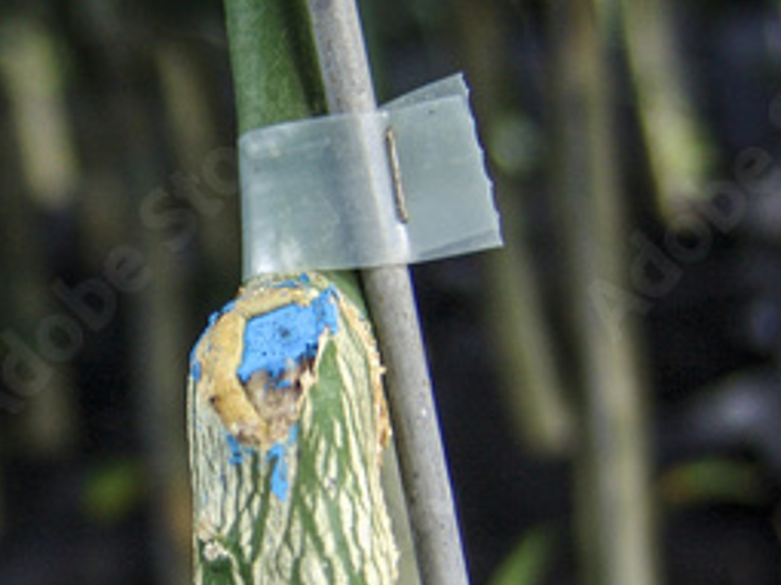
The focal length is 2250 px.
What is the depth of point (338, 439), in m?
0.212
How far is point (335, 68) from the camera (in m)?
0.216
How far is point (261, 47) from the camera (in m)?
0.221
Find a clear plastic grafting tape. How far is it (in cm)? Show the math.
Pixel: (369, 188)
Edge pixels: (243, 212), (485, 163)
Size in pixels = sqrt((485 - 243)^2 + (212 - 163)^2) = 247 px
Actual size ≈ 2.4 cm
Distance = focal length * actual size / size in pixels = 2250 * 2.4 / 247 = 21.9 cm
